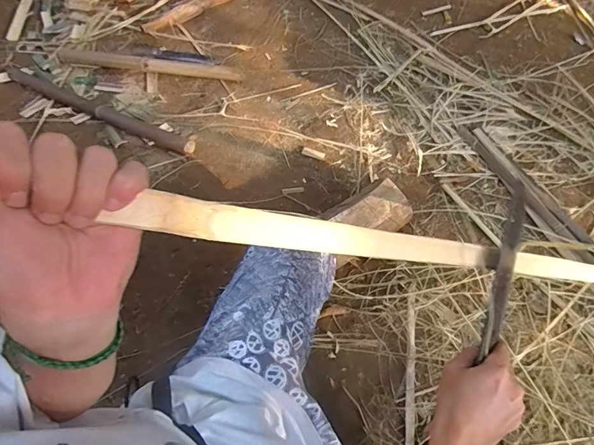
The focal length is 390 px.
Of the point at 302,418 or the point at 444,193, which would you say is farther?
the point at 444,193

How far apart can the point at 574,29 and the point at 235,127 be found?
3.989 feet

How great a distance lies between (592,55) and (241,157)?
1.202 metres

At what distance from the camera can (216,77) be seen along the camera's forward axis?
4.139 feet

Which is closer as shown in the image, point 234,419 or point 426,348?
point 234,419

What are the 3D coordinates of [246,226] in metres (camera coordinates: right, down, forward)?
(-0.037, 0.003, 0.303)

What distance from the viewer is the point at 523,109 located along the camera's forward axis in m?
1.131

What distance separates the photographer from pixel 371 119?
116.2 cm

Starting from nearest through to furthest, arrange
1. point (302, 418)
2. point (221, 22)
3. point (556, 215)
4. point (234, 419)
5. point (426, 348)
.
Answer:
1. point (234, 419)
2. point (302, 418)
3. point (426, 348)
4. point (556, 215)
5. point (221, 22)

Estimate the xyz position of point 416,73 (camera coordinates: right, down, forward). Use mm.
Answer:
(383, -477, 1229)

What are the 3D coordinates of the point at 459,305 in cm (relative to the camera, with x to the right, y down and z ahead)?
(37.6, 19.1, 87.9)

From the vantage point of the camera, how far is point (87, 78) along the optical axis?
4.308ft

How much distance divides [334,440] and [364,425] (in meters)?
0.254

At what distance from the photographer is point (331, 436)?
0.553 meters

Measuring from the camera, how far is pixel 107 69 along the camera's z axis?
1.304 m

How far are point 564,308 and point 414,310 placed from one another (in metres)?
0.345

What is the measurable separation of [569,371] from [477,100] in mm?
780

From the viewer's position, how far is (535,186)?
101.4cm

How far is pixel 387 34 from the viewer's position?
52.11 inches

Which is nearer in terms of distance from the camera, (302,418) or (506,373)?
(506,373)

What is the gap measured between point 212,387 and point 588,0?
1779mm

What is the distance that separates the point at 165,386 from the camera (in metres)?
0.544

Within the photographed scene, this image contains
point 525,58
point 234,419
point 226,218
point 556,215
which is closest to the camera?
point 226,218
